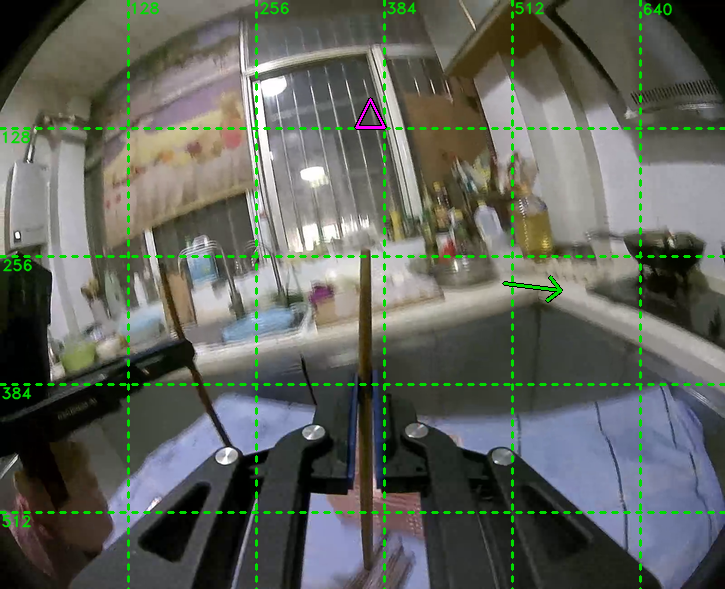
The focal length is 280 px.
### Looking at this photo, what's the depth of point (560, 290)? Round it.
~67 centimeters.

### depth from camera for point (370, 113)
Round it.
~125 centimeters.

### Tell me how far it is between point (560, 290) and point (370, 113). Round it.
~129 centimeters.

